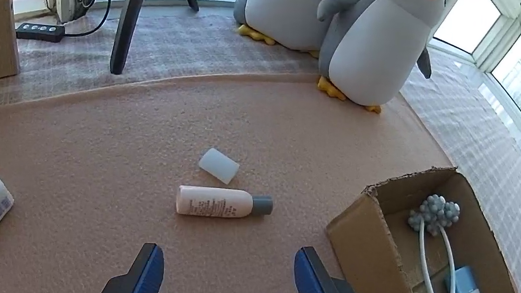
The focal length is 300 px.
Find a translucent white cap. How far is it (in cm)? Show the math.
Pixel: (219, 166)
Edge pixels: (203, 155), (234, 176)
Size in the image = √((234 - 203)² + (176 - 155)²) = 37 px
Physical size ≈ 3.1 cm
Depth = focal length · physical size / size in the image = 300 · 3.1 / 37 = 25.1 cm
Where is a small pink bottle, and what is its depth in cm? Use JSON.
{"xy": [222, 202], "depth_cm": 21.4}
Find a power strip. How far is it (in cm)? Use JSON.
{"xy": [40, 31], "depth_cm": 28.4}
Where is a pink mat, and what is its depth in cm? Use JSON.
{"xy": [130, 141], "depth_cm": 24.4}
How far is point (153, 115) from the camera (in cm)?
26.7
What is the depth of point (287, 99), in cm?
33.3
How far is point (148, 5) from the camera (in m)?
0.38
